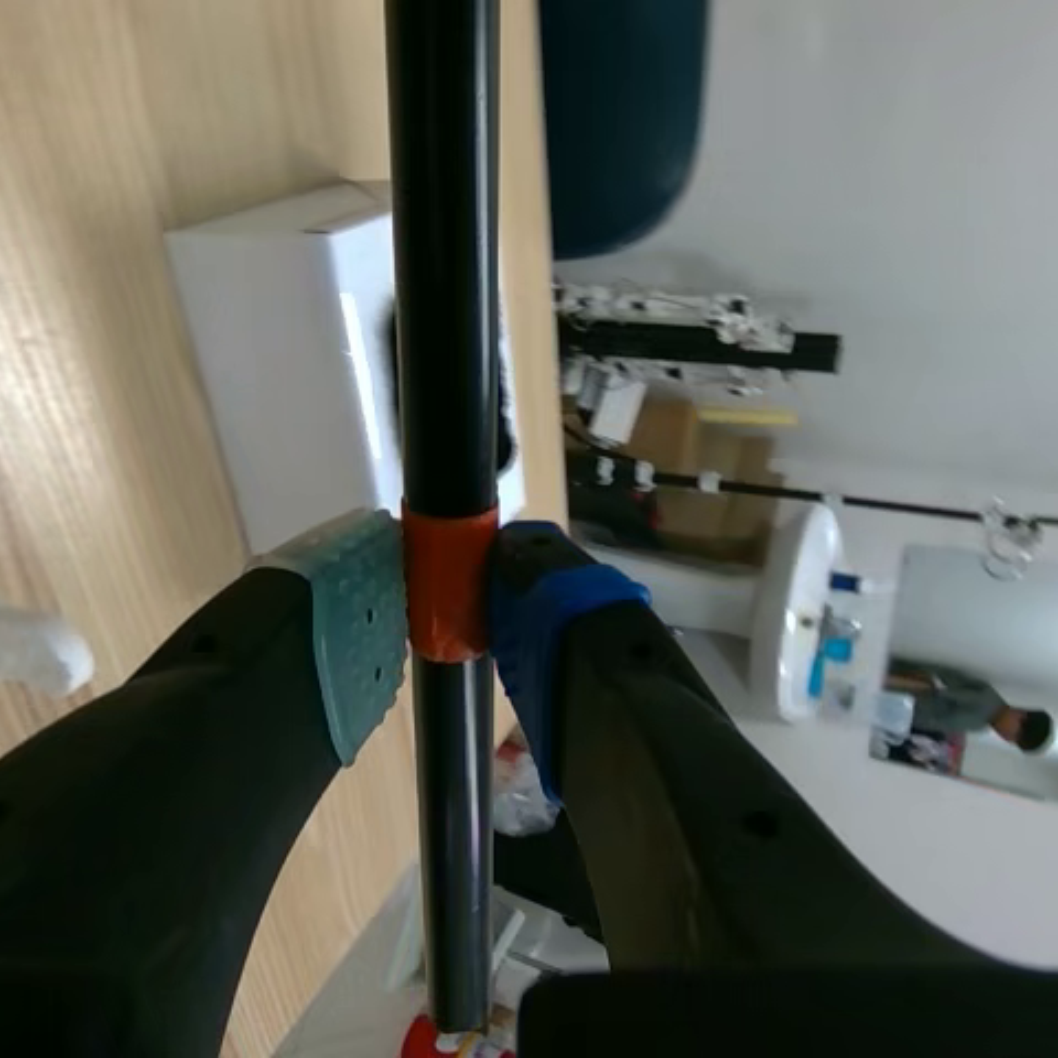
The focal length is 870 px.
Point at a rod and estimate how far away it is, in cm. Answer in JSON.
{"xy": [446, 309], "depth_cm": 9.5}
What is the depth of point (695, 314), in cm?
186.1
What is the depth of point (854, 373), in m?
2.102
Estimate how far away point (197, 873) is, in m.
0.068
